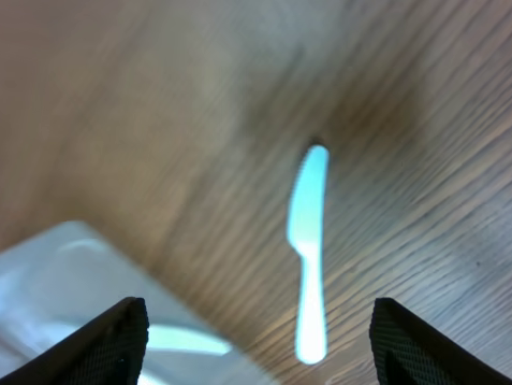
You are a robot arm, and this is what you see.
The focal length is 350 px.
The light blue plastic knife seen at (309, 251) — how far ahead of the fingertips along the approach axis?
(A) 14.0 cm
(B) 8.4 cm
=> A
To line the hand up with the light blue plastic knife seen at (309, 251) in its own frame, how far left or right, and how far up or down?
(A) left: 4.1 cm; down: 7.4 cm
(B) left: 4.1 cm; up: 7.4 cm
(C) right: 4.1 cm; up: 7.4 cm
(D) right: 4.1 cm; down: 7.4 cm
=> D
